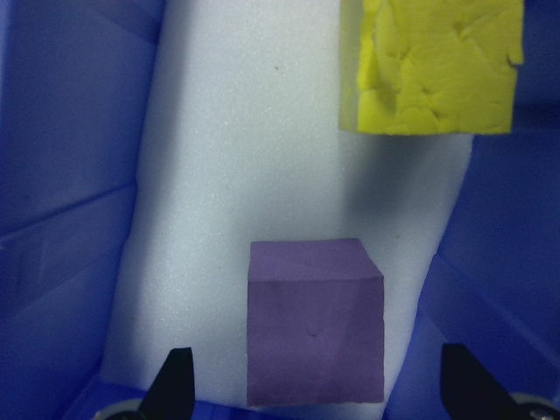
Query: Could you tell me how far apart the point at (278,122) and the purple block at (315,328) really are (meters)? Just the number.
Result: 0.108
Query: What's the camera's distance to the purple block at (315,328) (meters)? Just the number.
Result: 0.169
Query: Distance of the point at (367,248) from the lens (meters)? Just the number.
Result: 0.227
